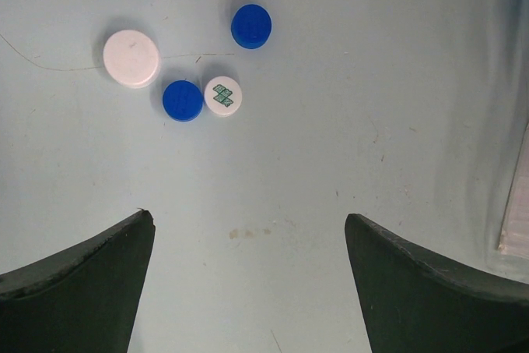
Once the picture is given a quarter turn to the left, is the white cap at (131,55) positioned higher or lower than the blue cap at (250,23)?
Answer: lower
If the gripper is at the image centre, which way, left or right, must it move in the image to reach the white cap at (131,55)?
Answer: left
